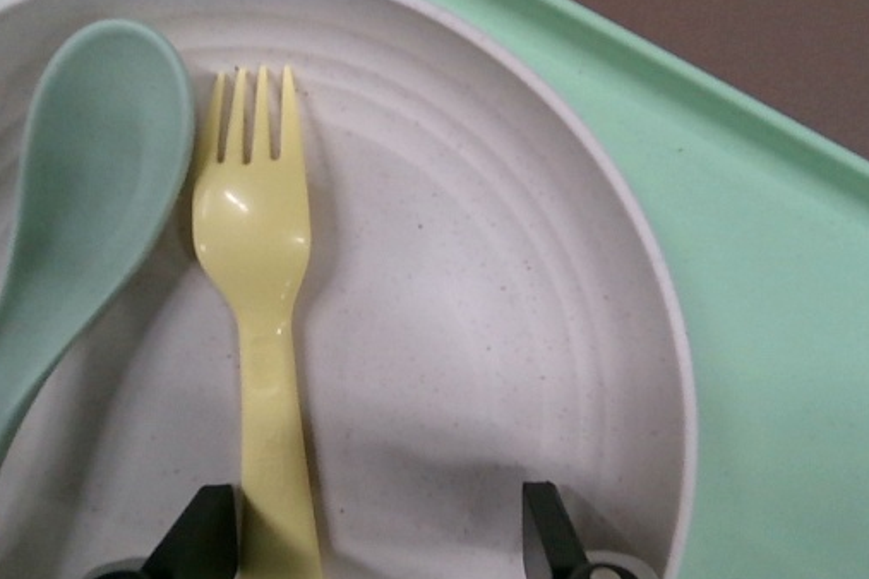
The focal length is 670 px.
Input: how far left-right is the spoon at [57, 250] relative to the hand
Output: From here, 6.7 centimeters to the left.
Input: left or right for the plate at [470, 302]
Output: That's right.
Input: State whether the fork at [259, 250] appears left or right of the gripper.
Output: Left, no doubt.
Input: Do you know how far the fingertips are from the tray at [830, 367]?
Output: Approximately 11.6 centimeters.
